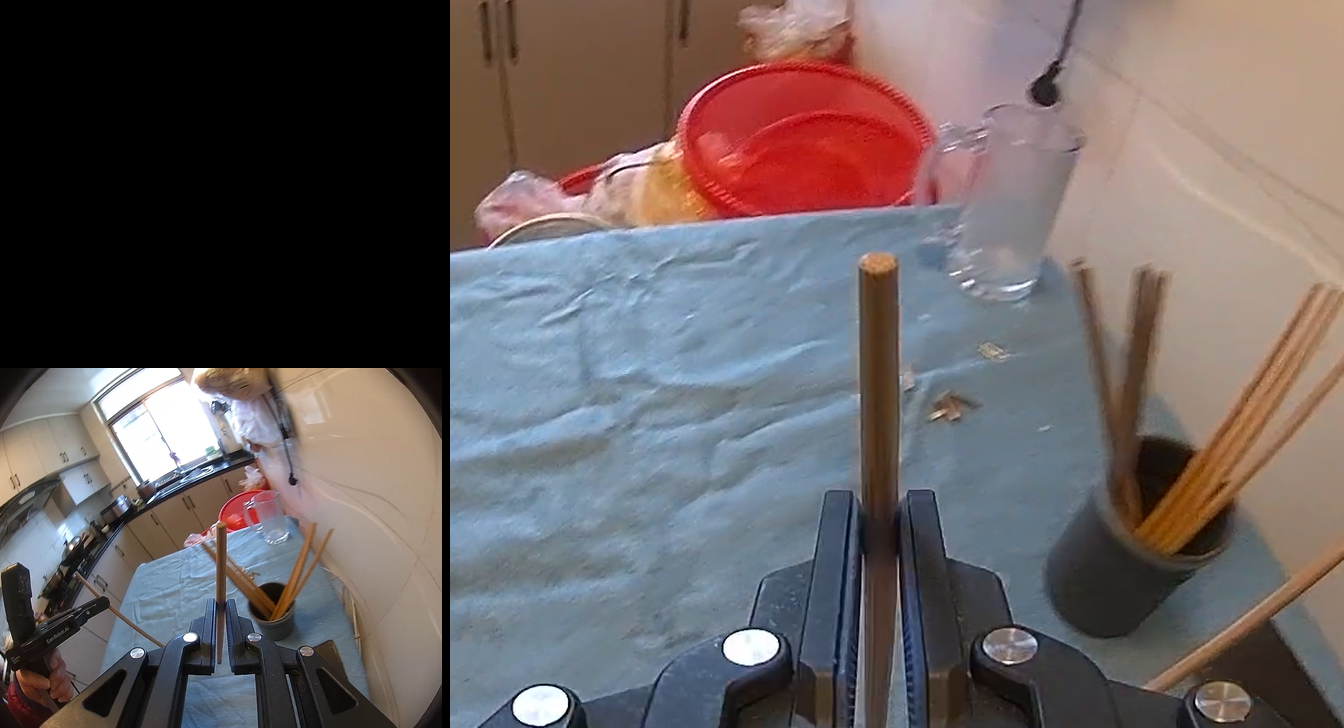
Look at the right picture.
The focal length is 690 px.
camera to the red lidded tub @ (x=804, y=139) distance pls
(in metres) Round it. 0.98 metres.
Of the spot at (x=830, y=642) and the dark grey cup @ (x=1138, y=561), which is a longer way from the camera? Looks like the dark grey cup @ (x=1138, y=561).
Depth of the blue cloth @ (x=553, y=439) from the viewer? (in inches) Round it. The depth is 16 inches.
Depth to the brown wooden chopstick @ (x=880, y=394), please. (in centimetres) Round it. Estimated at 10 centimetres.
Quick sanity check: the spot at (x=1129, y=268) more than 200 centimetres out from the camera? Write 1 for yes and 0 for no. 0
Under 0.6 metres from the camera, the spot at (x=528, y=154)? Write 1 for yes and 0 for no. 0
